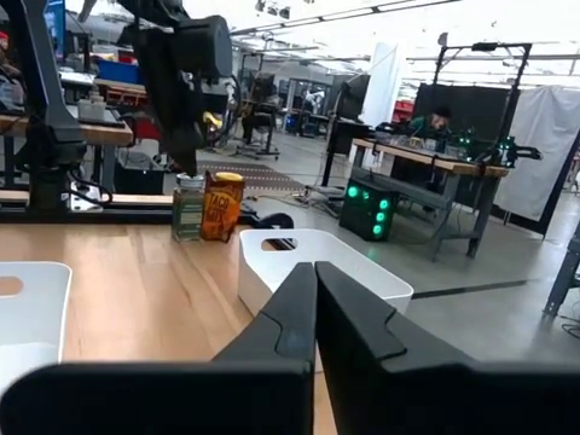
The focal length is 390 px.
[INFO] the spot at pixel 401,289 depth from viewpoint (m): 0.4
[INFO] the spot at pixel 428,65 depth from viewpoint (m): 5.1
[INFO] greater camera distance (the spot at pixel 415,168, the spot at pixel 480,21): spot at pixel 480,21
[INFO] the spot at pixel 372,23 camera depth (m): 5.3
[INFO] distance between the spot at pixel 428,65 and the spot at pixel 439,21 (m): 0.6
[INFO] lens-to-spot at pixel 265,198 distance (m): 4.3
